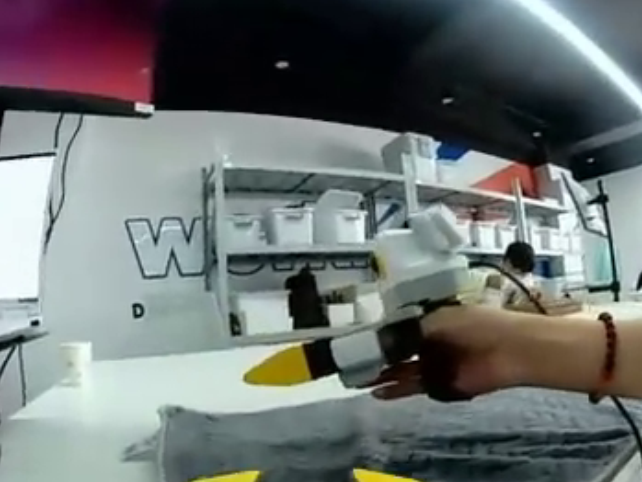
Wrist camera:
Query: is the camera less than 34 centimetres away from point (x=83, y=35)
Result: No
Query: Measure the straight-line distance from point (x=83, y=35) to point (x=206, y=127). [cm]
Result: 281.5 centimetres
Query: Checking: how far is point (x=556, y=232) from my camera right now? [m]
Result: 4.100 metres
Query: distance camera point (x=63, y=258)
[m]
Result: 2.351 metres
